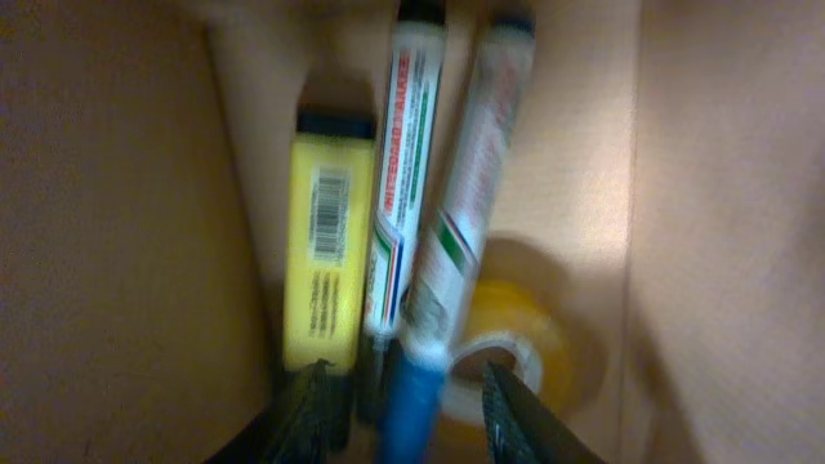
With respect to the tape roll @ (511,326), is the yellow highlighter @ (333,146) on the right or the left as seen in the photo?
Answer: left
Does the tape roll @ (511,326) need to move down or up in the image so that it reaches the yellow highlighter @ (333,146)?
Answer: up
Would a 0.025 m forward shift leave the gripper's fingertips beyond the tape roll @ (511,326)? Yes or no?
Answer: No.
